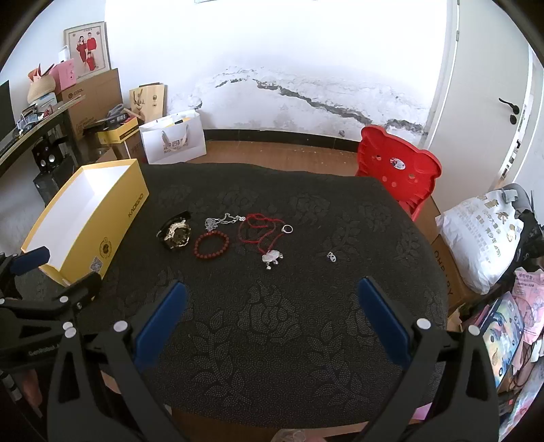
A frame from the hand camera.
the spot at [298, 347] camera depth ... 25.7 centimetres
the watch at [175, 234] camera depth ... 34.1 centimetres
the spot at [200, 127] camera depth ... 130.2 centimetres
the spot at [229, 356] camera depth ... 24.2 centimetres
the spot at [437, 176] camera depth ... 52.8 centimetres
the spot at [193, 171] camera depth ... 53.9 centimetres
